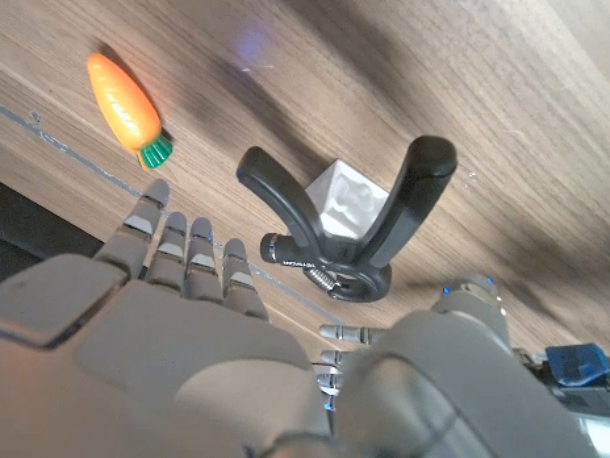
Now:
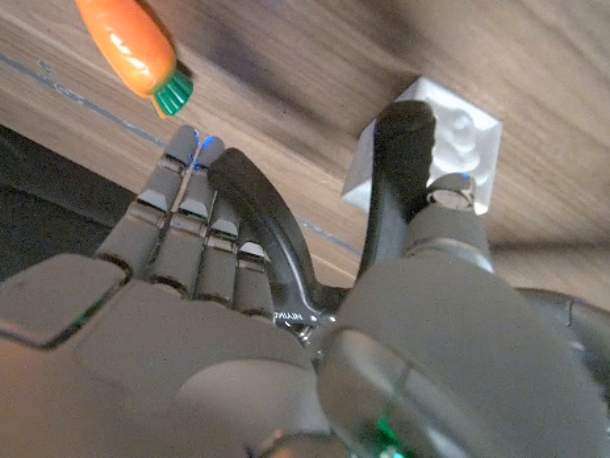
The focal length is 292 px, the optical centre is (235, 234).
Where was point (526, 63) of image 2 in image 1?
[397, 159]
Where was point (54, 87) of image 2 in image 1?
[39, 134]
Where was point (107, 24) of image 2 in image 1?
[112, 96]
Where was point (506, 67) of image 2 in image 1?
[386, 160]
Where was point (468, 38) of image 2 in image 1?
[362, 139]
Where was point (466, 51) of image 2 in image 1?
[362, 147]
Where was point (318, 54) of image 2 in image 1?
[269, 137]
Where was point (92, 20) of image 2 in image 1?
[100, 92]
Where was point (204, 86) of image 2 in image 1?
[181, 149]
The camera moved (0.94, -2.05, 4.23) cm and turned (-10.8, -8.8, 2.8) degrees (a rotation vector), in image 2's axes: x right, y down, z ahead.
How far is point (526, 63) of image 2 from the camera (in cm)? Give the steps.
Same point in image 1: (397, 159)
Lens distortion: small, but non-square pixels can throw off triangulation
Depth by eye ≈ 13.2 cm
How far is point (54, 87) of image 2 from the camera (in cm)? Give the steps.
Same point in image 1: (39, 134)
Lens distortion: small, but non-square pixels can throw off triangulation
Depth by eye ≈ 32.8 cm
